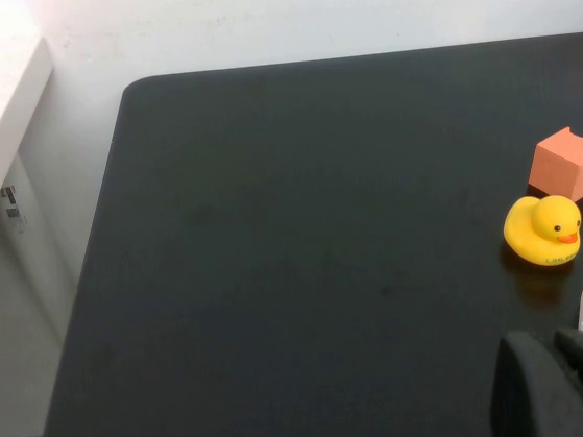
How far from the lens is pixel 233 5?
2.205 ft

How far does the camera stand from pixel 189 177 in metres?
0.549

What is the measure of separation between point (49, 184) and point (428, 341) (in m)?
0.580

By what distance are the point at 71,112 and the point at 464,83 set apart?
0.442 m

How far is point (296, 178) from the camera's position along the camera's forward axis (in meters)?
0.536

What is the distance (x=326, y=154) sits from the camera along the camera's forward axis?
56.1 cm

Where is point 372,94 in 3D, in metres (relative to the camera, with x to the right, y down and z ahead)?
(0.082, -0.126, 0.640)

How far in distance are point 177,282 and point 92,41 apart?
36.1 centimetres

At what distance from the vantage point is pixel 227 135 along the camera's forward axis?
599 millimetres

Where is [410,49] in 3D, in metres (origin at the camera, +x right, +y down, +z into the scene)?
(0.135, -0.192, 0.718)

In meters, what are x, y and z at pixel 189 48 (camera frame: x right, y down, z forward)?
(-0.112, -0.187, 0.700)

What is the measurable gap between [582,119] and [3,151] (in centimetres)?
51.8

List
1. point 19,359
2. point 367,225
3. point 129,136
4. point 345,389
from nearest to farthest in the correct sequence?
point 345,389
point 367,225
point 129,136
point 19,359

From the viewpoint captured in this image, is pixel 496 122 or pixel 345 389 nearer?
pixel 345 389

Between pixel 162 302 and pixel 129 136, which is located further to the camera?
pixel 129 136

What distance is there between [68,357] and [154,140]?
0.254 m

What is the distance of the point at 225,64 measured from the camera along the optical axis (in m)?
0.715

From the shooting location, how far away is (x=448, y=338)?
393 mm

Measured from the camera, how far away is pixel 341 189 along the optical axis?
0.520 metres

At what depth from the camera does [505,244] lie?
1.491ft

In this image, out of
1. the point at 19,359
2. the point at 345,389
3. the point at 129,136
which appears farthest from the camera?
the point at 19,359

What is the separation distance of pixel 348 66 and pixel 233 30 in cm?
13.1
